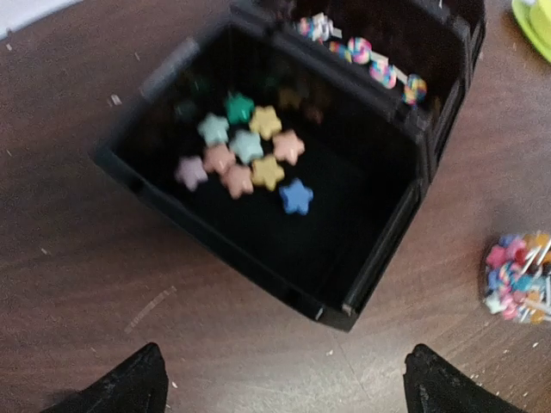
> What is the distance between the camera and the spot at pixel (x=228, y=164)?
0.202 m, roughly.
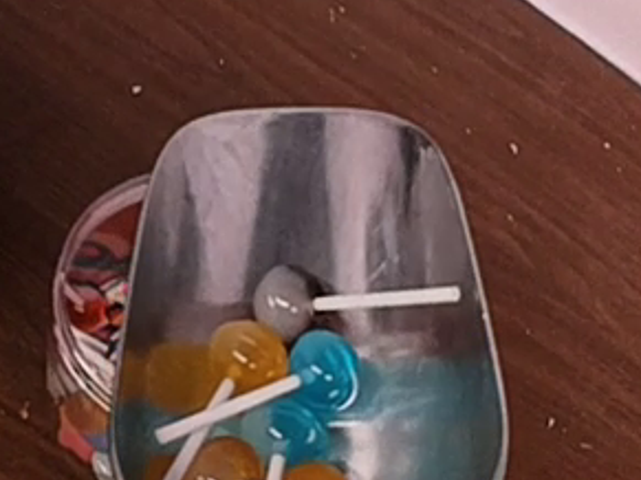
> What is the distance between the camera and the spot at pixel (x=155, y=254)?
0.124 m, roughly.
